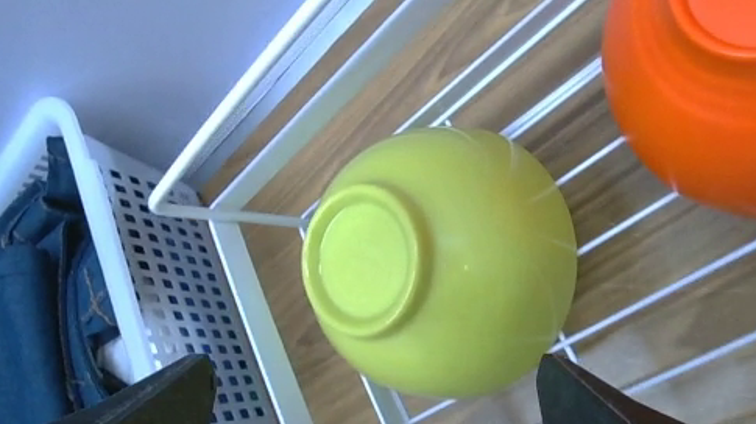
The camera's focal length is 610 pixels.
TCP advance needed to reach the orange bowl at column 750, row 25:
2.2 inches
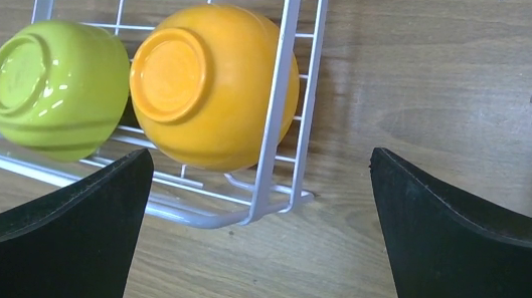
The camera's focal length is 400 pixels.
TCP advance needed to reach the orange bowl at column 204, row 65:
2.8 inches
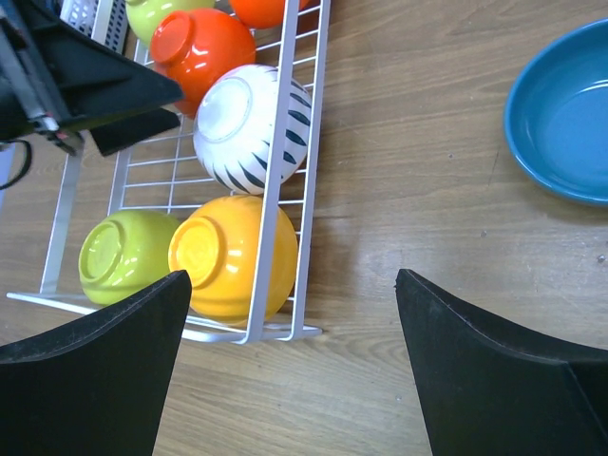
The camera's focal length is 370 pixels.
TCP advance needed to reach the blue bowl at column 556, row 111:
5.7 inches
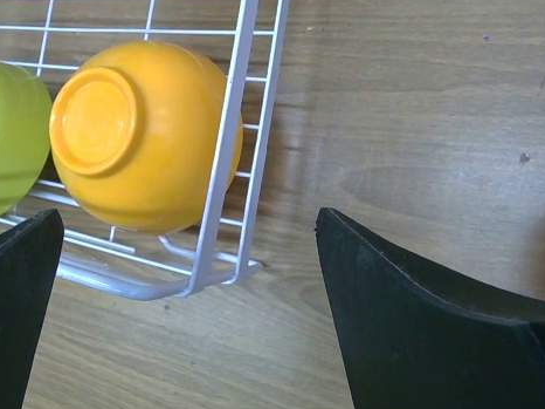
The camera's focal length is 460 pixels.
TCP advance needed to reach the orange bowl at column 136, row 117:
2.7 inches
